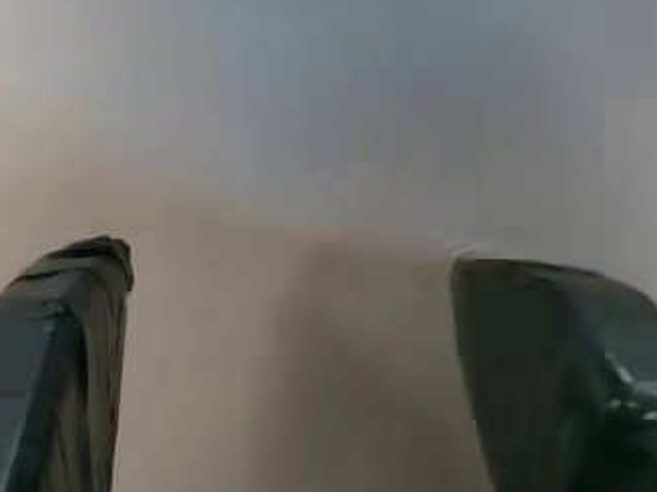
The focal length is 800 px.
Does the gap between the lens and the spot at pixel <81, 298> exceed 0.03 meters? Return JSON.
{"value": true}

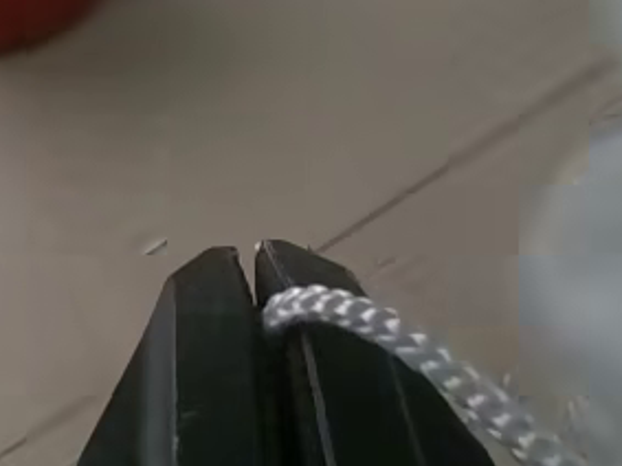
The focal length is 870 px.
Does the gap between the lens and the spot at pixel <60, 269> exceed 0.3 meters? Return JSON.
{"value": false}

